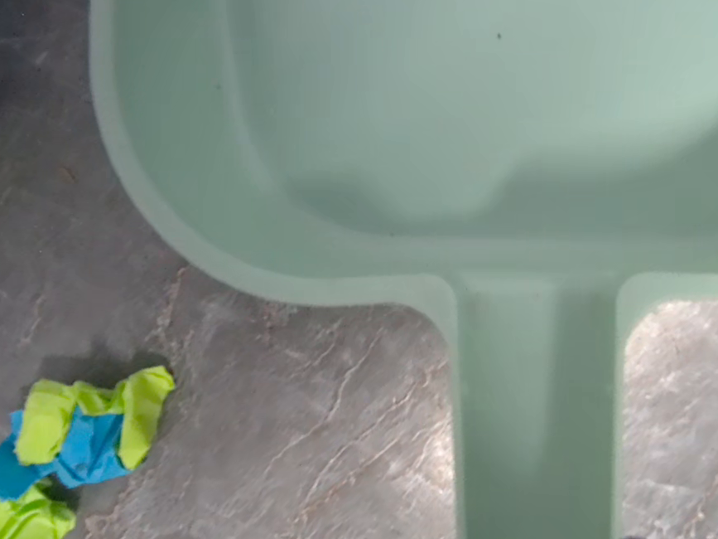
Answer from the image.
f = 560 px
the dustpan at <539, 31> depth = 10.8 cm
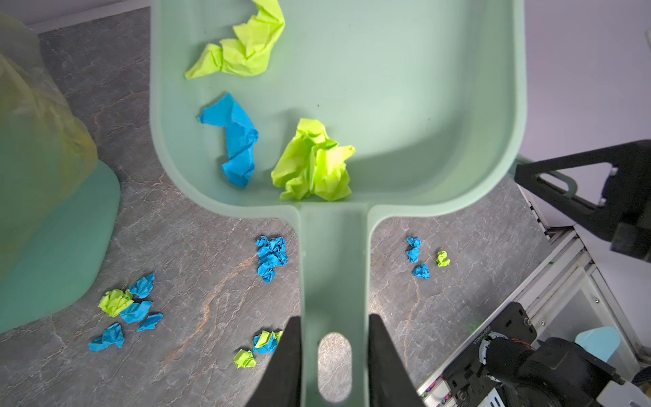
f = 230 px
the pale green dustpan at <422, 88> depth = 11.5 cm
